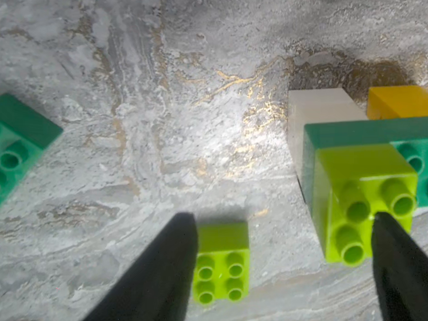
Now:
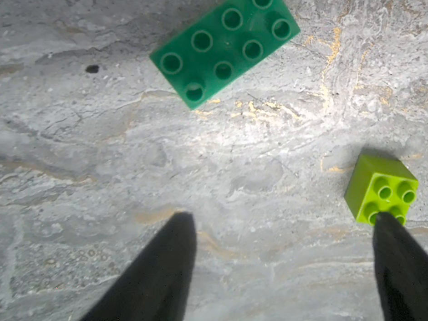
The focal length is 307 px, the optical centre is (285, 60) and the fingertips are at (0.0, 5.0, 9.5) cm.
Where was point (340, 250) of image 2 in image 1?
[215, 315]
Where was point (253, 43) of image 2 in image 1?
out of view
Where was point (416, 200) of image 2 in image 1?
[272, 258]
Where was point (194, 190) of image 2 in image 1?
[32, 300]
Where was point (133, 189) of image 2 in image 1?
out of view
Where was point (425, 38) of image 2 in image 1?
[222, 102]
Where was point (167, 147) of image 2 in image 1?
out of view
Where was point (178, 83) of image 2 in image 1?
out of view
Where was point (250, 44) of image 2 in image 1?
out of view
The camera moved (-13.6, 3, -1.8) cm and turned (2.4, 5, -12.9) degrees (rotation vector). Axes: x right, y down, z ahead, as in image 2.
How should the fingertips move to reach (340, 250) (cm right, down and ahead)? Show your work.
Match in image 1: (215, 315)
Lens distortion: small
With the camera's turn undone = (215, 315) rotated by (-2.4, -5, 12.9) degrees = (122, 319)
Shift in x = 122 - 340 = -218 px
Pixels from centre = 122 - 285 = -163 px
Depth = (focal length * move right - pixels from centre * move ahead) / shift = (307 * (-13.6) - (-163) * (-1.8)) / (-218) = (-4175.2 - 293.4) / (-218) = -4468.6 / (-218) = 20.5 cm
Right of the camera: about 3.7 cm
Down from the camera: about 11.9 cm
Offset = (right, down, depth) - fingertips = (3.7, 11.9, 20.5) - (0.0, 5.0, 9.5) = (3.7, 6.9, 11.0) cm
Is that point where the fingertips would close? no
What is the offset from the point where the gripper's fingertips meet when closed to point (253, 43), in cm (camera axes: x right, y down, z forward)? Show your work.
Match in image 1: out of view, so can't triangulate
Depth: about 14.2 cm
Right of the camera = (x - centre x) * depth / focal length = (253 - 285) * 14.2 / 307 = -1.5 cm
Down from the camera = (y - centre y) * depth / focal length = (43 - 60) * 14.2 / 307 = -0.8 cm
Offset = (right, down, depth) - fingertips = (-1.5, -0.8, 14.2) - (0.0, 5.0, 9.5) = (-1.5, -5.8, 4.7) cm
Is that point where the fingertips would close? no
